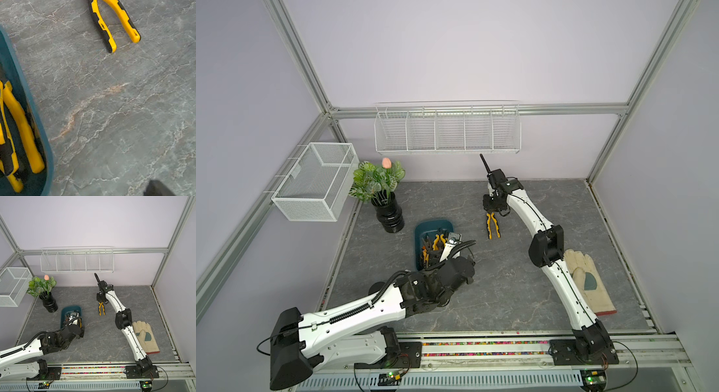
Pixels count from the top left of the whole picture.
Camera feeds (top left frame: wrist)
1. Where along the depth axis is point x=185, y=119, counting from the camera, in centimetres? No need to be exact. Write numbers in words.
thirty-four centimetres
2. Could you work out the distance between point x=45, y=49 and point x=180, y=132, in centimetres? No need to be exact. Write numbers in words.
twenty-one centimetres
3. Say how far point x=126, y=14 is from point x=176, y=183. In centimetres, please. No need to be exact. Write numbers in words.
twenty-three centimetres
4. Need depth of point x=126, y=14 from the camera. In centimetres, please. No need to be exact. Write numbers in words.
thirty-eight centimetres
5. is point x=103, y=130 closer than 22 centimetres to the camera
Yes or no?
no
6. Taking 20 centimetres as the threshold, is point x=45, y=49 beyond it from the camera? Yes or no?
yes
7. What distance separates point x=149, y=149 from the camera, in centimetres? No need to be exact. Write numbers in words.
thirty-two centimetres
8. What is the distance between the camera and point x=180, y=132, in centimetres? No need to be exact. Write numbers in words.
thirty-three centimetres
